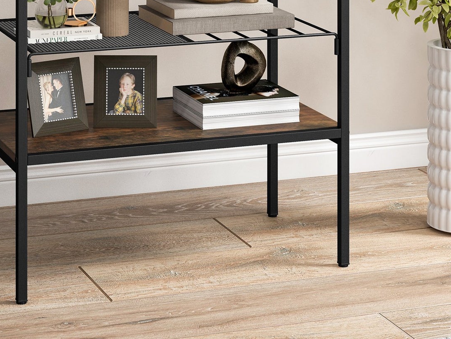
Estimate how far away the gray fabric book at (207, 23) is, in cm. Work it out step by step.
Edges: (140, 18), (294, 20)
Physical size ≈ 34.7 cm
Size in pixels = sqrt((294 - 140)^2 + (20 - 18)^2) = 154 px
Focal length ≈ 1800 px
Depth = focal length * physical size / size in pixels = 1800 * 34.7 / 154 = 405.6 cm
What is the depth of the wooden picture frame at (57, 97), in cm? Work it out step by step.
Edges: (51, 60), (60, 133)
Physical size ≈ 16.8 cm
Size in pixels = sqrt((60 - 51)^2 + (133 - 60)^2) = 74 px
Depth = focal length * physical size / size in pixels = 1800 * 16.8 / 74 = 408.6 cm
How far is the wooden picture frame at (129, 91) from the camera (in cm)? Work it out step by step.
Edges: (124, 55), (124, 127)
Physical size ≈ 17.0 cm
Size in pixels = 127 - 55 = 72 px
Depth = focal length * physical size / size in pixels = 1800 * 17.0 / 72 = 425.0 cm
